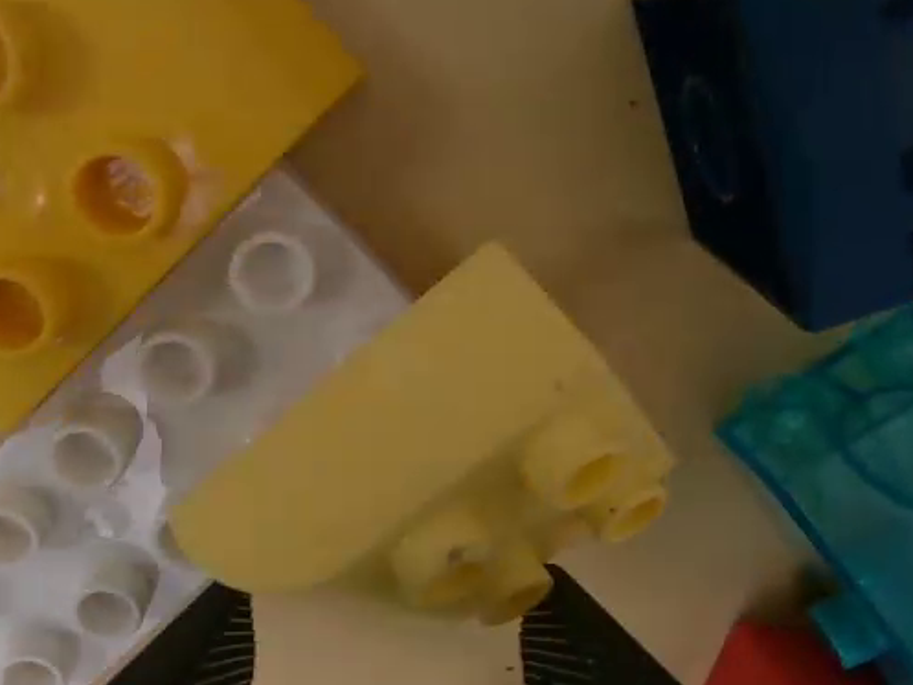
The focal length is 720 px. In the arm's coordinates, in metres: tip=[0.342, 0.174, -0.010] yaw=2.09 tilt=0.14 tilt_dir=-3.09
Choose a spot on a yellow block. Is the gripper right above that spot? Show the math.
Yellow block: at (103, 67)
Spot straight below the gripper: (384, 546)
Offset right in the image: about -0.028 m
Offset up in the image: about 0.066 m
Image right, in the arm's axes = (cos(yaw), sin(yaw)) = (cos(2.09), sin(2.09)) = (-0.496, 0.868)
Image up, in the arm's axes = (-sin(yaw), cos(yaw)) = (-0.868, -0.496)
Move = offset right * image right + offset up * image up = -0.028 * (-0.496, 0.868) + 0.066 * (-0.868, -0.496) = (-0.043, -0.057) m
New position = tip + move = (0.342, 0.174) + (-0.043, -0.057) = (0.299, 0.117) m
Distance to move = sqrt((-0.043)^2 + (-0.057)^2) = 0.071 m
Lined up (within 0.02 m)? 0.071 >= 0.02, so no
